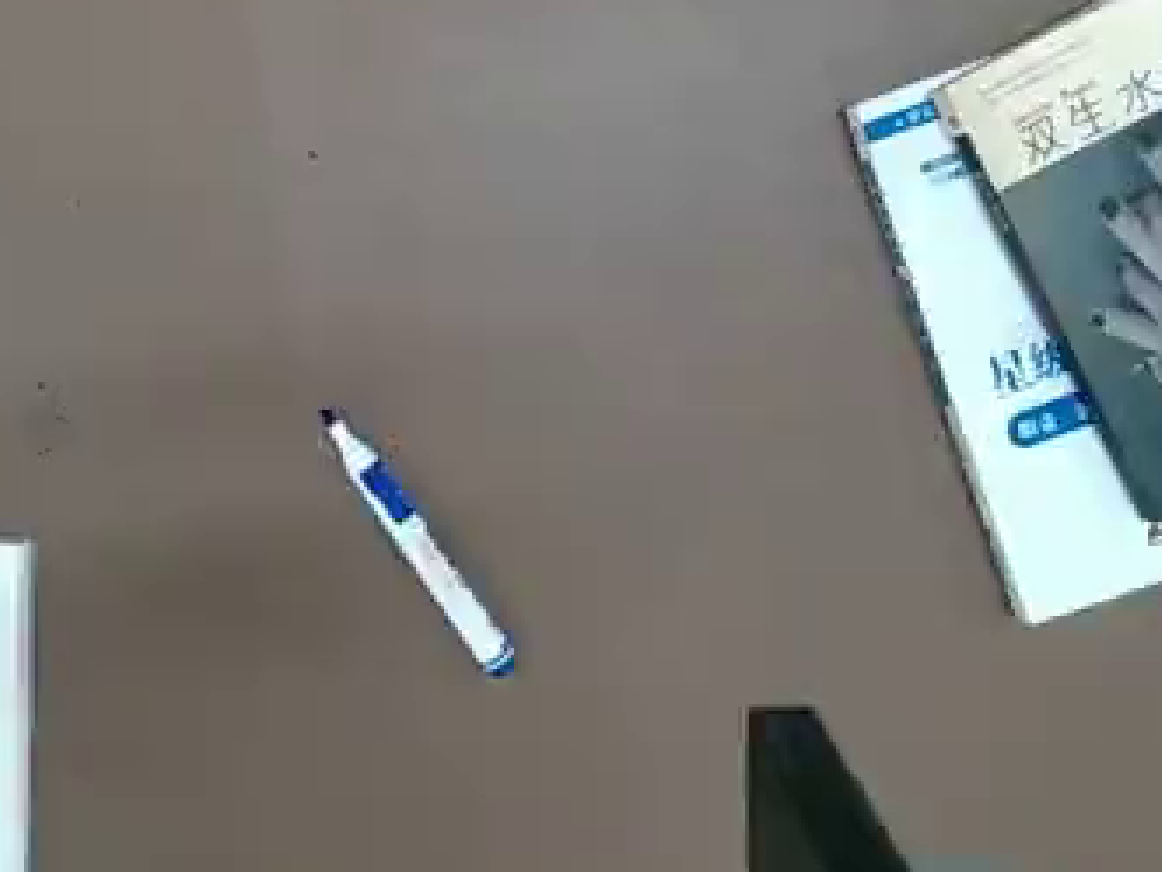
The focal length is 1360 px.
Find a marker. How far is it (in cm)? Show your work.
Position in the image: (421, 544)
Endpoints: (327, 410), (510, 675)
Span in the image = sqrt((510 - 327)^2 + (675 - 410)^2) = 322 px
Actual span ≈ 13.9 cm
Depth = focal length * actual span / span in the image = 1360 * 13.9 / 322 = 58.7 cm
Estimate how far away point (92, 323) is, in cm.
59.1
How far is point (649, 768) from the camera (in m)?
0.596
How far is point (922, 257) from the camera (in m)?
0.580
